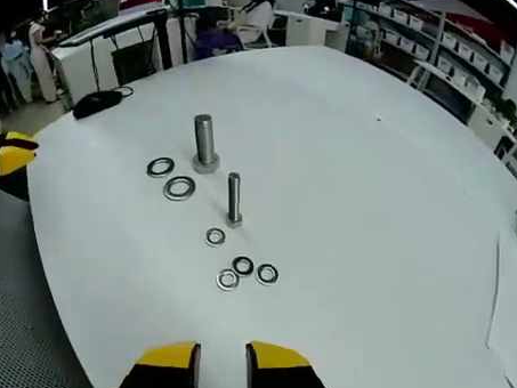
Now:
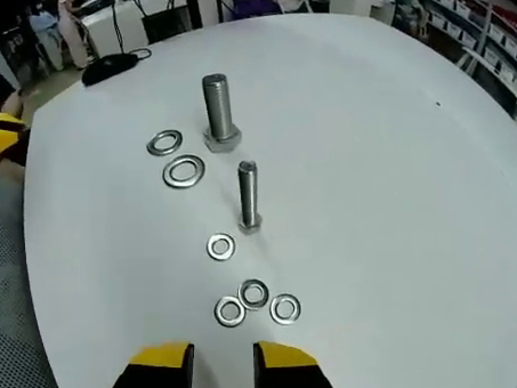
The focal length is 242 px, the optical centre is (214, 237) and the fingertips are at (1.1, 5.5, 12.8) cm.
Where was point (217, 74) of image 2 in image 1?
[203, 115]
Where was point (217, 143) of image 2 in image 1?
[203, 166]
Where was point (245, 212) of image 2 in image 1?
[231, 211]
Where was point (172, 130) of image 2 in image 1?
[165, 158]
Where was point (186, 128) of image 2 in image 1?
[176, 156]
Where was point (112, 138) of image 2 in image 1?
[113, 164]
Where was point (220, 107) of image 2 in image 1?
[206, 140]
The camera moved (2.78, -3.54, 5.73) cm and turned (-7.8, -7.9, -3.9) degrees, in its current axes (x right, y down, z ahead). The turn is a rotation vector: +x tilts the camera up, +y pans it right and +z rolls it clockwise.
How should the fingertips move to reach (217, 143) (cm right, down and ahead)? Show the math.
In image 1: (203, 166)
Lens distortion: small
Corrected for the turn = (203, 166) rotated by (7.8, 7.9, 3.9) degrees = (243, 129)
Shift in x = 243 - 217 = 26 px
Pixels from centre = 243 - 214 = 29 px
Depth = (focal length * move right - pixels from centre * move ahead) / shift = (242 * 2.78 - 29 * 5.73) / 26 = (672.76 - 166.17) / 26 = 506.59 / 26 = 19.5 cm
Right of the camera: about 0.2 cm
Down from the camera: about -8.0 cm
Offset = (right, down, depth) - fingertips = (0.2, -8.0, 19.5) - (1.1, 5.5, 12.8) = (-0.9, -13.5, 6.7) cm
Would the fingertips close on that exact spot? no
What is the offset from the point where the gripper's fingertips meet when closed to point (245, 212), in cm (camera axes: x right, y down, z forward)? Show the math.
In image 1: (231, 211)
Lens distortion: small
Corrected for the turn = (231, 211) rotated by (7.8, 7.9, 3.9) degrees = (269, 179)
Shift in y = 179 - 212 = -33 px
Pixels from centre = 179 - 237 = -58 px
Depth = (focal length * move down - pixels from centre * move ahead) / shift = (242 * (-3.54) - (-58) * 5.73) / (-33) = (-856.68 - (-332.34)) / (-33) = -524.34 / (-33) = 15.9 cm
Right of the camera = (x - centre x) * depth / focal length = (245 - 214) * 15.9 / 242 = 2.0 cm
Down from the camera = (y - centre y) * depth / focal length = (212 - 237) * 15.9 / 242 = -1.6 cm
Offset = (right, down, depth) - fingertips = (2.0, -1.6, 15.9) - (1.1, 5.5, 12.8) = (0.9, -7.1, 3.1) cm
Would the fingertips close on that exact spot? no
